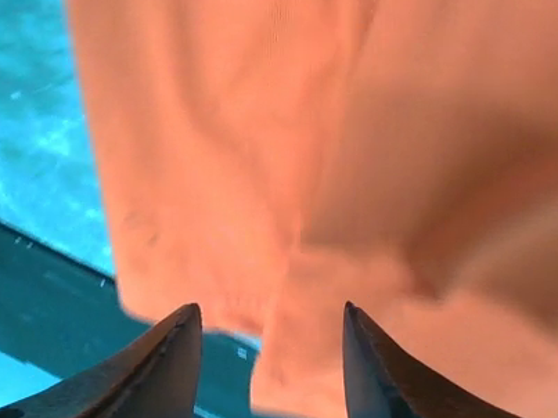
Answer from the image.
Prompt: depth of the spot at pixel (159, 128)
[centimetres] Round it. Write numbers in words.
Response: eighteen centimetres

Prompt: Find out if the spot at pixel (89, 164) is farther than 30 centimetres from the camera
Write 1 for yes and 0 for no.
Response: 0

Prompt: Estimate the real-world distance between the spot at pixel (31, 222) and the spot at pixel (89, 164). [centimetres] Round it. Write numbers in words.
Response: six centimetres

